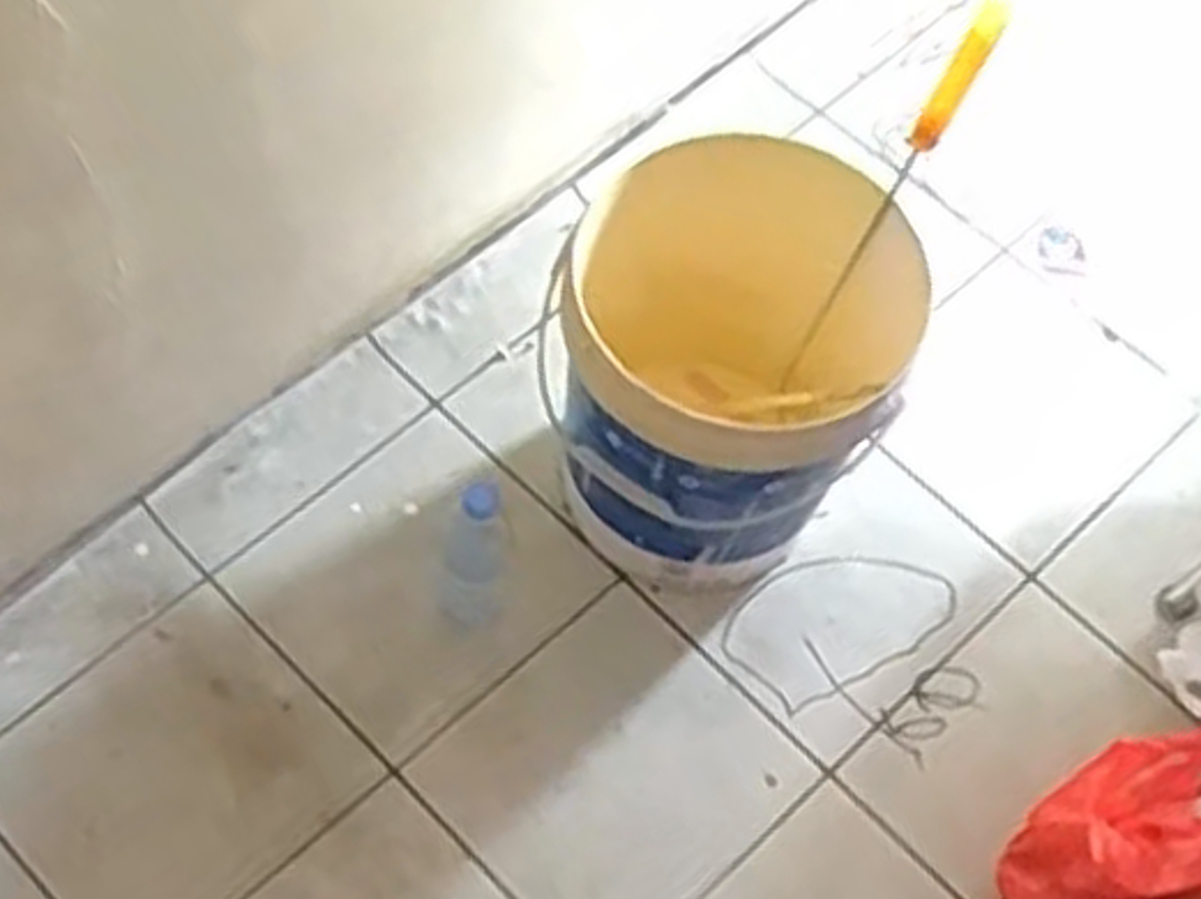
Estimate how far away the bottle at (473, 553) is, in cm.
137.8
